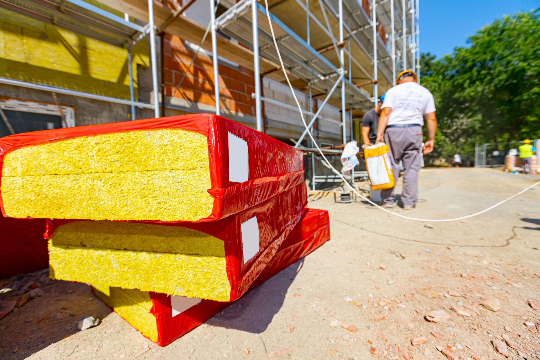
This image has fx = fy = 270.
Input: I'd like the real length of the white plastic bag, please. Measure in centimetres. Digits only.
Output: 42
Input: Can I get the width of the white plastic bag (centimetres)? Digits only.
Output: 24
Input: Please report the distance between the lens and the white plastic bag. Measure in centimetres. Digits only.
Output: 330
